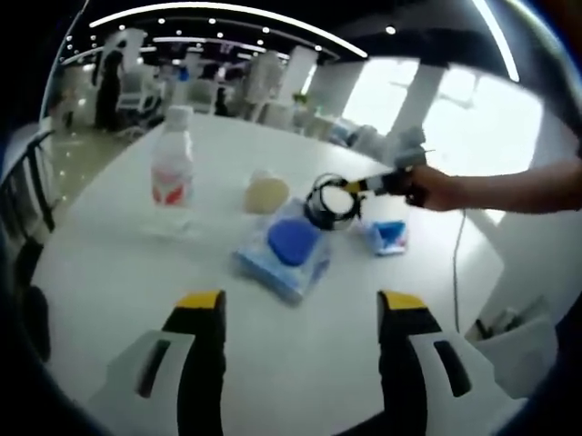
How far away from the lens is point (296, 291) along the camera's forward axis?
0.737ft

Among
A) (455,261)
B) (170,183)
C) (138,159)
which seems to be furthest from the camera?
(455,261)

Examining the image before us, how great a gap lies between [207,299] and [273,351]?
124mm

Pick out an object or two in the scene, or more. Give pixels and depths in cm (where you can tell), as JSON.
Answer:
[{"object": "water bottle", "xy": [174, 163]}, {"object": "blue wipes pack", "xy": [281, 250], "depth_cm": 27.3}, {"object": "small blue packet", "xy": [390, 236], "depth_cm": 41.4}, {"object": "tipped paper cup", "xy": [265, 191], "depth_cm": 33.1}]

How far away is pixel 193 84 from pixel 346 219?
251.8 centimetres

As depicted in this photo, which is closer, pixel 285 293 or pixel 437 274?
pixel 285 293

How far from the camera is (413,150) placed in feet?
0.92

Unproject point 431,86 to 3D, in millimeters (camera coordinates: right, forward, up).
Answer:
(2068, 1951, 1961)

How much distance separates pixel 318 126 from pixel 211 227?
2.99m

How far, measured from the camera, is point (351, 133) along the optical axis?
274.2 cm

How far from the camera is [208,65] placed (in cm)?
175.8

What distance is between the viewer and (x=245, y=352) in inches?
5.97

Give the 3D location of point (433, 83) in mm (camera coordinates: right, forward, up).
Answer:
(2102, 1907, 2023)

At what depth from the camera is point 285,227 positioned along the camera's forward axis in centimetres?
31.7

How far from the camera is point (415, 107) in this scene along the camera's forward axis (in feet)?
7.61

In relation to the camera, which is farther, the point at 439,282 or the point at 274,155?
the point at 274,155

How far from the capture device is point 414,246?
18.16 inches

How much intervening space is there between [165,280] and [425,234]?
2.310 ft
